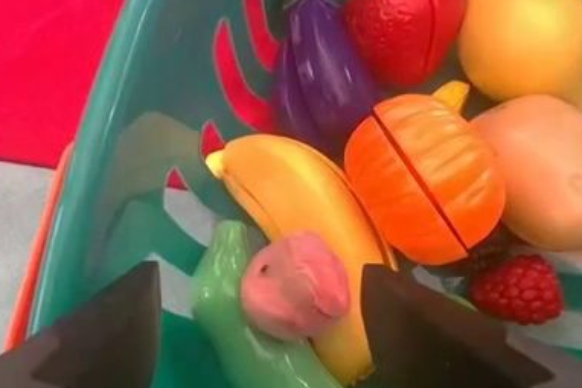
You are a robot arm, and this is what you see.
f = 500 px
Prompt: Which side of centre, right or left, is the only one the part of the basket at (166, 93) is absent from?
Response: right

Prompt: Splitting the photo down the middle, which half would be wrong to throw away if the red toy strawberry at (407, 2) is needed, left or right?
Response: right

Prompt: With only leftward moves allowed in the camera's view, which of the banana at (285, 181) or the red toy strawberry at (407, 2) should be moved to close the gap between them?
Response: the red toy strawberry

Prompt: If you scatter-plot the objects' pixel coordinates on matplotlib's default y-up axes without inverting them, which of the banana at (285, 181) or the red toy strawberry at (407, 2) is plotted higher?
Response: the banana

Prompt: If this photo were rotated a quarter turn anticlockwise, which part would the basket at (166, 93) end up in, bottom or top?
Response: bottom

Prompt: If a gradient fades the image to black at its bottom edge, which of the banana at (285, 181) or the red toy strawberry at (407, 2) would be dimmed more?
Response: the banana

